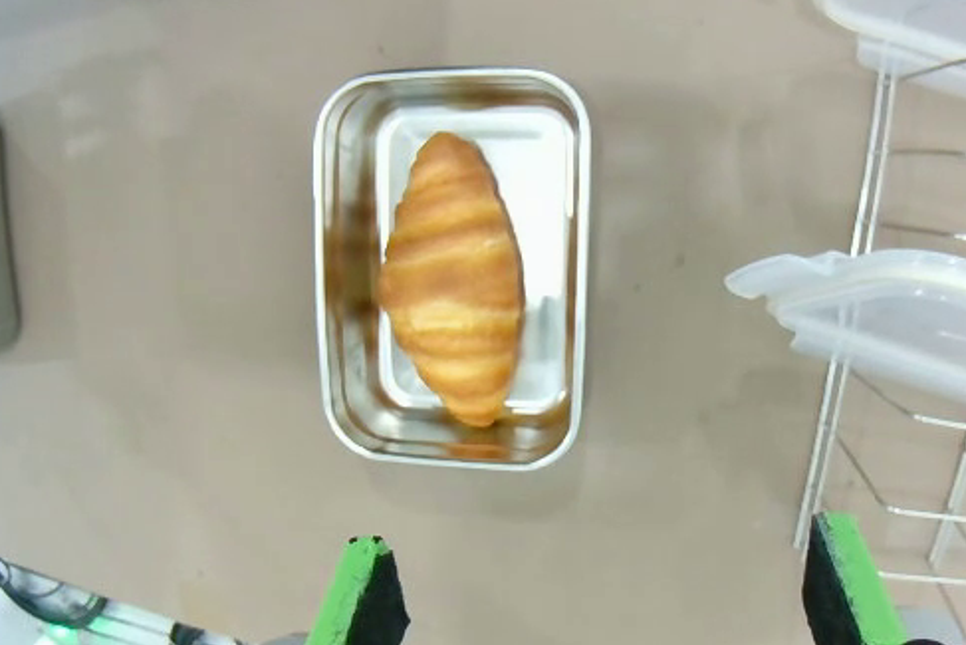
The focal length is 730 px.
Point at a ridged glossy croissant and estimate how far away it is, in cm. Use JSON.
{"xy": [451, 280], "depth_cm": 32.8}
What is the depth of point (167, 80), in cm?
35.4
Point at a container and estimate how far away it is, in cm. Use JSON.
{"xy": [524, 116], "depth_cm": 35.1}
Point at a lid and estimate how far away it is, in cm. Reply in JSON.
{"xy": [842, 298], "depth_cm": 24.0}
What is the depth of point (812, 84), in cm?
33.6
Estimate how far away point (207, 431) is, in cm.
41.1
